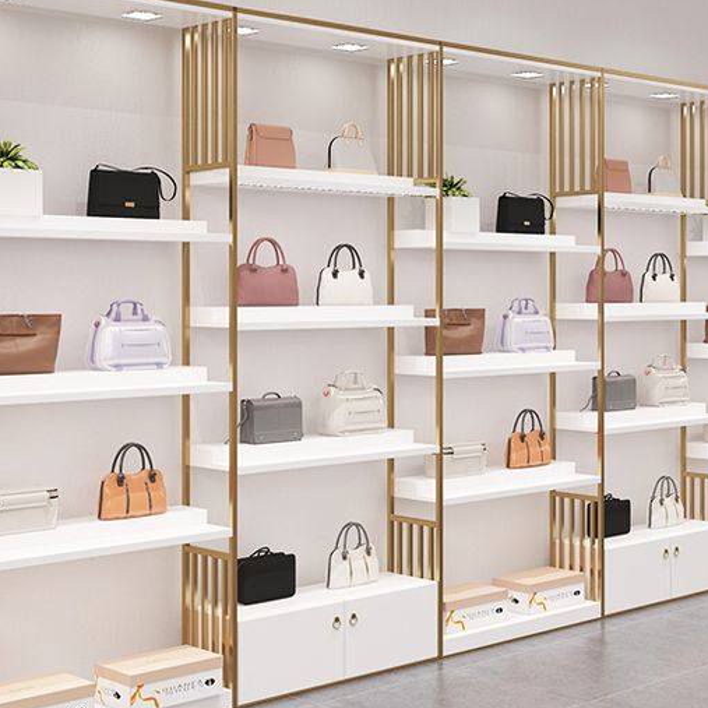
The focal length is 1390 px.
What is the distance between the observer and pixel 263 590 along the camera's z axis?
5.59 m

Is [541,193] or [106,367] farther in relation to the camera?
[541,193]

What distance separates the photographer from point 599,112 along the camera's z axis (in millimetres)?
6763

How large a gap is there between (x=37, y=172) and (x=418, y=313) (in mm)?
2218

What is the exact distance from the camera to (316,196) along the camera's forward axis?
6063 millimetres

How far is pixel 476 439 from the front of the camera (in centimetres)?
676

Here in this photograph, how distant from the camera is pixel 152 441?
18.2 ft

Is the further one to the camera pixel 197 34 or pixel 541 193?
pixel 541 193

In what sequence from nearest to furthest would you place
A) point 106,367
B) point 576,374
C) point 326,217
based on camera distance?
point 106,367 → point 326,217 → point 576,374

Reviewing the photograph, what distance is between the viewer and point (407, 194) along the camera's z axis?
6.01 metres

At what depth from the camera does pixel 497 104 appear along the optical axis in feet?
22.5

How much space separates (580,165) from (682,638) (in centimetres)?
235

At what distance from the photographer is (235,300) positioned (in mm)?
5323

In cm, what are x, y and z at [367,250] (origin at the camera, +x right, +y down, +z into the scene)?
(6, -47, 627)

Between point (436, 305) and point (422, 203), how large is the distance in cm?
50

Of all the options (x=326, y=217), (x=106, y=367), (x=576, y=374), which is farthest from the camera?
(x=576, y=374)

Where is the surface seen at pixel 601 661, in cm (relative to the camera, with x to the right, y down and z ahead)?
(107, 133, 598)

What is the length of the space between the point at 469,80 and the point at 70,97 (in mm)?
2221

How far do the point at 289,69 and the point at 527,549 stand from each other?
2.68m

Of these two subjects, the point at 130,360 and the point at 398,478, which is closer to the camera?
the point at 130,360

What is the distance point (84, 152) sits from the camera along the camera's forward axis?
5287 millimetres

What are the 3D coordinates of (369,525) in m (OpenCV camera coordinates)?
(0.07, 0.78, 6.29)

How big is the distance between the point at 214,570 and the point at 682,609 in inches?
107
